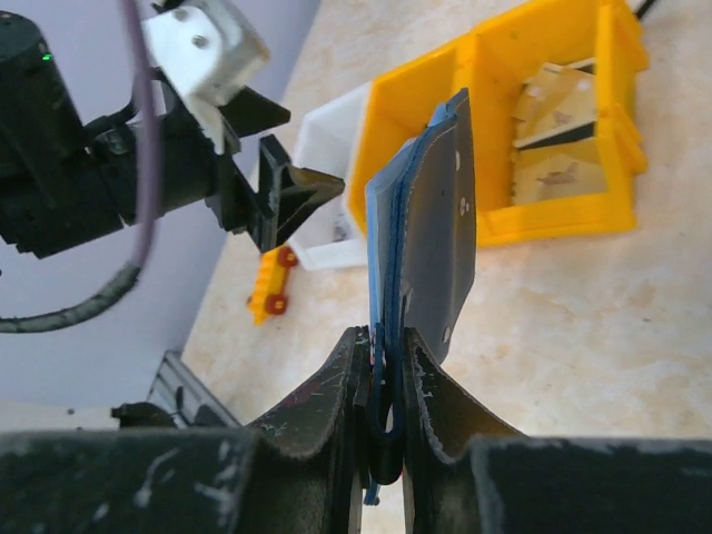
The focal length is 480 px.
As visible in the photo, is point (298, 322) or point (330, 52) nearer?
point (298, 322)

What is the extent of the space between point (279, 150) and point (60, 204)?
0.390ft

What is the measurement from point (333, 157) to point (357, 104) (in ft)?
0.288

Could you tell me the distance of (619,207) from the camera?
0.295m

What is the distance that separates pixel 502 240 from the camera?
0.367 m

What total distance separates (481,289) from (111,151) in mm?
286

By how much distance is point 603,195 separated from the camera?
0.300 meters

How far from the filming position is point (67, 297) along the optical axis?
77.2 cm

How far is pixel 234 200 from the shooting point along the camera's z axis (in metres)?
0.325

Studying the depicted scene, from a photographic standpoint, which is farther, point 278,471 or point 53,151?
point 53,151

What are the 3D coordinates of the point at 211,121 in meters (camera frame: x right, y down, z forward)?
(-0.077, -0.078, 0.265)

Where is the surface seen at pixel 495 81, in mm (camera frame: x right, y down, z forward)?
(120, -158, 402)

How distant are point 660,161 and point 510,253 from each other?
130mm

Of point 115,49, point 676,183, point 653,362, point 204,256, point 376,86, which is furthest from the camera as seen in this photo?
point 204,256

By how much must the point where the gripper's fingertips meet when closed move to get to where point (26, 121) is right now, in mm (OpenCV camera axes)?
(-160, -88, 85)

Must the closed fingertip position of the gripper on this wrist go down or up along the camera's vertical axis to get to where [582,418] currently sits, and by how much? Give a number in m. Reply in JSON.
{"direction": "down", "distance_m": 0.081}

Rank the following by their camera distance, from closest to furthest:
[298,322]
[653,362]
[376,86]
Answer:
[653,362], [376,86], [298,322]

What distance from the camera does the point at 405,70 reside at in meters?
0.452

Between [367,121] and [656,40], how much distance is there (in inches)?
10.00

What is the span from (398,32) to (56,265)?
1.976 ft

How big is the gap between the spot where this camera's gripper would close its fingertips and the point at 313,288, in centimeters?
45.5

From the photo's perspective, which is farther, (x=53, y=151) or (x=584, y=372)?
(x=584, y=372)

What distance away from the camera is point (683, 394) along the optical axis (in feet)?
0.885

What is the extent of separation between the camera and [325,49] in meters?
0.785

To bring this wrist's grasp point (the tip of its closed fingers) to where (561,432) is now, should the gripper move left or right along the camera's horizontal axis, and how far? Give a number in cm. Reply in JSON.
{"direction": "right", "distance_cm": 13.2}

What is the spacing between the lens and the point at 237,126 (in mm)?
383

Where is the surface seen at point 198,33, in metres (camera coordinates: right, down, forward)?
(-0.073, -0.110, 0.233)
